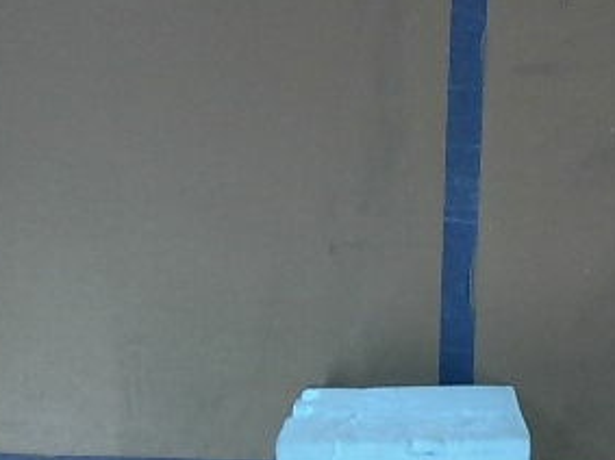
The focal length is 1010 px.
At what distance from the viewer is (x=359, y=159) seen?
0.286 meters

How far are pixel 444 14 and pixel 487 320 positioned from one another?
8.6cm

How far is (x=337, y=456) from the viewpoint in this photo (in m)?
0.233

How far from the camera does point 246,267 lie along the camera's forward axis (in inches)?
11.50

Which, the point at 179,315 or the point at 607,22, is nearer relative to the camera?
the point at 607,22

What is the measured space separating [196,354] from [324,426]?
5.9 cm

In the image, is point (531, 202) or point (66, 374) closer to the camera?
point (531, 202)

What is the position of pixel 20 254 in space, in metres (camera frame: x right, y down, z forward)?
(-0.080, 0.008, 0.300)

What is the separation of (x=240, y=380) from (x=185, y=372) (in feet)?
0.051

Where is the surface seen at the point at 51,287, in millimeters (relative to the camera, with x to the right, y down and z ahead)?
(-72, 17, 300)

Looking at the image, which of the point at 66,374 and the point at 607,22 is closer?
the point at 607,22

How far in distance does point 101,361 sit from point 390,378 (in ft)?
0.271

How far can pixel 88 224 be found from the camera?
29.7 cm

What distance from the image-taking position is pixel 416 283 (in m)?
0.286

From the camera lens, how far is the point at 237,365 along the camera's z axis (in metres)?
0.294

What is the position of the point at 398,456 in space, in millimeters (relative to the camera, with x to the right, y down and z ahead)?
(21, 53, 231)

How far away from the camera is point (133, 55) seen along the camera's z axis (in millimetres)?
292

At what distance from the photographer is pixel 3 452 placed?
30.4cm

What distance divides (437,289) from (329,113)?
5.8 centimetres

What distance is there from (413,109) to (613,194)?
0.061 meters

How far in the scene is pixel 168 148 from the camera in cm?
29.3
